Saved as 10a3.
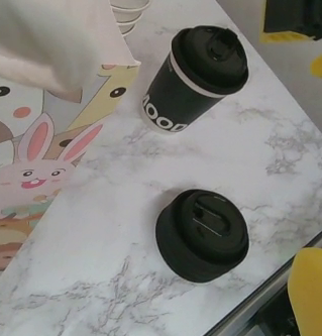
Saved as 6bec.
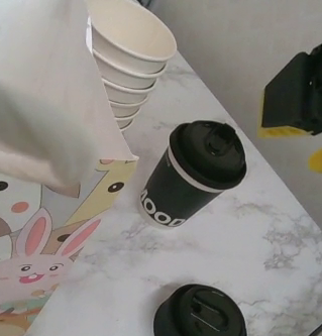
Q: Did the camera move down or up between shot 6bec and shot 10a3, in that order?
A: down
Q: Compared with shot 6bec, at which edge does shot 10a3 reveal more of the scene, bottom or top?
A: bottom
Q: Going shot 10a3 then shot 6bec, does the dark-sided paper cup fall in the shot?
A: yes
